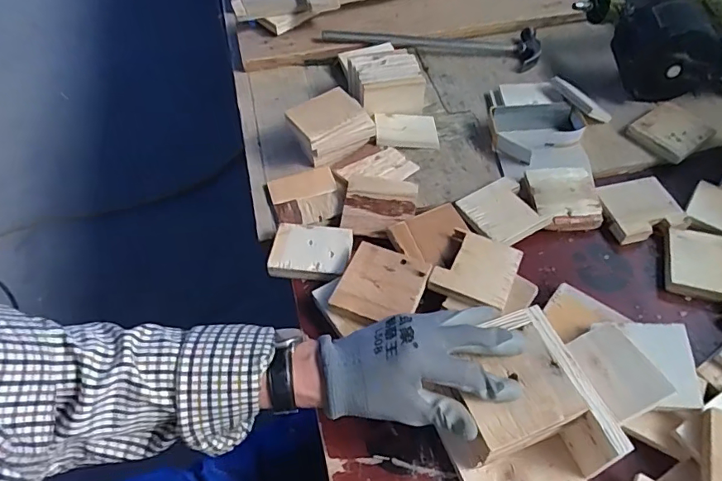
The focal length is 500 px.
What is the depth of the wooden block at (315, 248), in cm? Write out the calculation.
Opposite edges: (271, 249), (351, 256)
Real size ≈ 9.5 cm
Size in the image = √((351 - 271)² + (256 - 249)²) = 80 px
Distance from the camera = focal length × real size / size in the image = 500 × 9.5 / 80 = 59.4 cm
